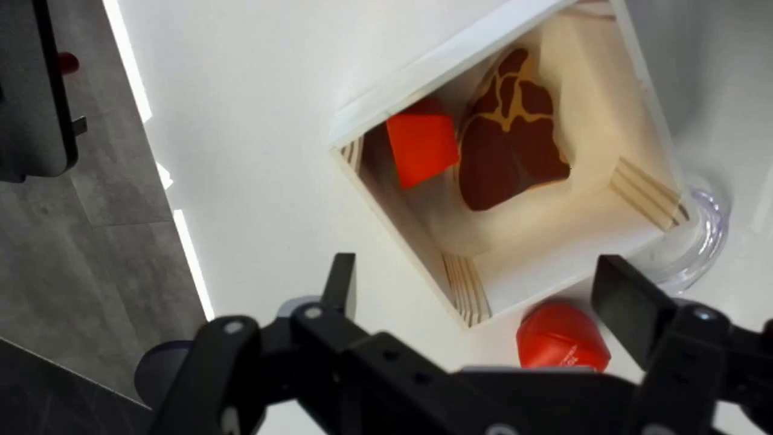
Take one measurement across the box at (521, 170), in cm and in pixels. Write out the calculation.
Physical size ≈ 13.2 cm
Opposite edges: (461, 45), (575, 282)
Apparent size = √((575 − 461)² + (282 − 45)²) = 263 px
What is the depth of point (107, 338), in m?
1.43
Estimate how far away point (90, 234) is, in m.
1.25
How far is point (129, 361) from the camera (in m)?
1.48
